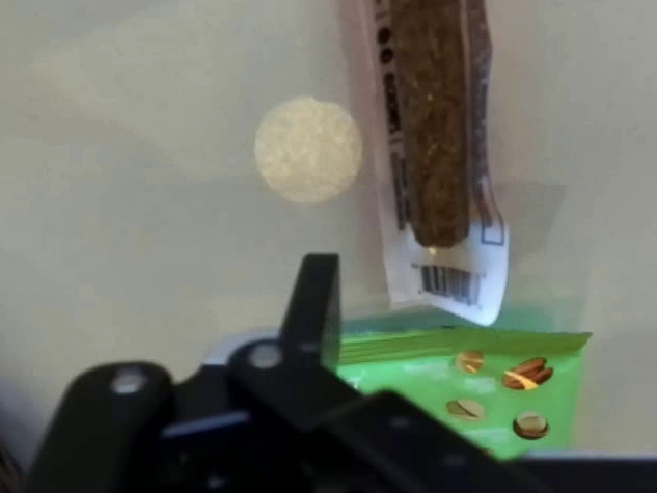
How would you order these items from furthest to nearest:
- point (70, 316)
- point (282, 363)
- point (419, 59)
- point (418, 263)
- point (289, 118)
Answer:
point (70, 316) → point (418, 263) → point (289, 118) → point (419, 59) → point (282, 363)

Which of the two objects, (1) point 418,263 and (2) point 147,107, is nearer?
(2) point 147,107

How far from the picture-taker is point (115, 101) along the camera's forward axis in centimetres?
18.4

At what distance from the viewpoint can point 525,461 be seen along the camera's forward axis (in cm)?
9.7

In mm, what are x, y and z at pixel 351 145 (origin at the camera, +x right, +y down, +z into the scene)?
(6, -25, 190)

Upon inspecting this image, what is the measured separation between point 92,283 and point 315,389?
128 millimetres

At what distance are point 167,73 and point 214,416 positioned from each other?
0.093 metres

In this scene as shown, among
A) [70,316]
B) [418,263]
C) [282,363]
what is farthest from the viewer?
[70,316]

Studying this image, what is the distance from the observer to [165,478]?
4.47 inches

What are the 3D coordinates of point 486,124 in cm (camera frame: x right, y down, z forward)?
(3.9, -3.0, 18.5)

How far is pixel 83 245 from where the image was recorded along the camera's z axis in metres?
0.212

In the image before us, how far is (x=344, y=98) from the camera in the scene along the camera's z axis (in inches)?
7.14

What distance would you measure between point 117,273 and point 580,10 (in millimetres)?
140

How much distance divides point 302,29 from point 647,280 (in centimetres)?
12.5

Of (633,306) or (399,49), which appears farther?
(633,306)

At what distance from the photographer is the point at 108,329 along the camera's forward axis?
0.232 metres

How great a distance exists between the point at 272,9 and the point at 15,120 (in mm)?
68

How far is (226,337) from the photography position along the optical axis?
23.4 cm

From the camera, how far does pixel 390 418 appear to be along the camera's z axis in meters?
0.095

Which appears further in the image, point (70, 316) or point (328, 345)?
point (70, 316)

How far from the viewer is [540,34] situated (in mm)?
170

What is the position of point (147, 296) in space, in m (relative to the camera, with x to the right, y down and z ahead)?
(-0.051, 0.014, 0.224)

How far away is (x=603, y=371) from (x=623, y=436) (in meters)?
0.038
